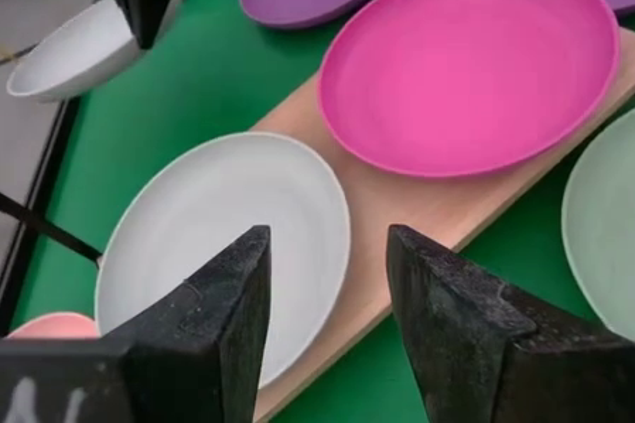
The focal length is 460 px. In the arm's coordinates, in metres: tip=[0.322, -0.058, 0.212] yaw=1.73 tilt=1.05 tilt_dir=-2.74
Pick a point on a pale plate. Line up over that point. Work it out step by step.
Pale plate: at (252, 180)
Where the gripper would land: (450, 410)
Gap right in the image ≈ -0.112 m
Gap up in the image ≈ 0.163 m
Image right, in the arm's axes = (cos(yaw), sin(yaw)) = (cos(1.73), sin(1.73)) = (-0.159, 0.987)
Image up, in the arm's axes = (-sin(yaw), cos(yaw)) = (-0.987, -0.159)
Move = gap right × image right + gap up × image up = -0.112 × (-0.159, 0.987) + 0.163 × (-0.987, -0.159) = (-0.143, -0.136) m
Target = tip + move = (0.322, -0.058) + (-0.143, -0.136) = (0.179, -0.194) m
Distance to move = √((-0.143)² + (-0.136)²) = 0.197 m
Lined up already (within 0.02 m)? 0.197 ≥ 0.02, so no
